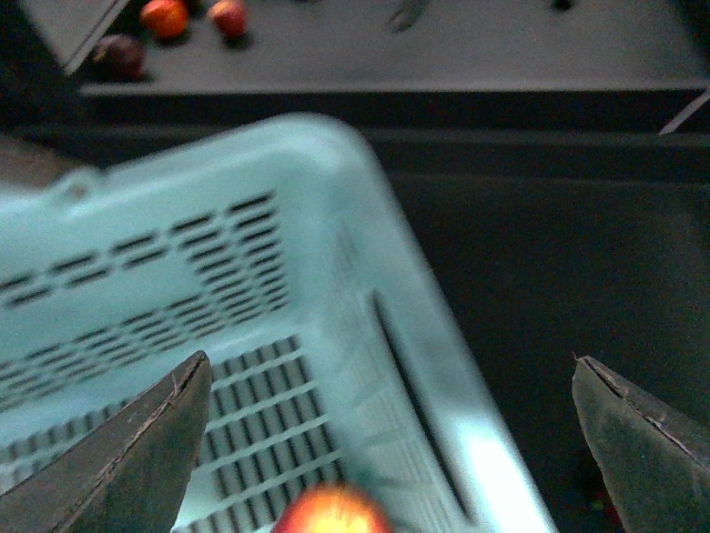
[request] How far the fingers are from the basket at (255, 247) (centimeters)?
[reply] About 17.9cm.
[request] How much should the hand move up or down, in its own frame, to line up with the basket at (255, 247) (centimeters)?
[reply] 4.9cm down.
